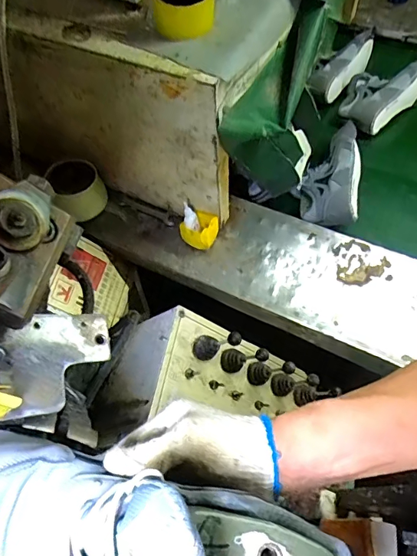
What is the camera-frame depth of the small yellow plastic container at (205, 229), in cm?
89.7
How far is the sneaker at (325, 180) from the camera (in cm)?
99.3
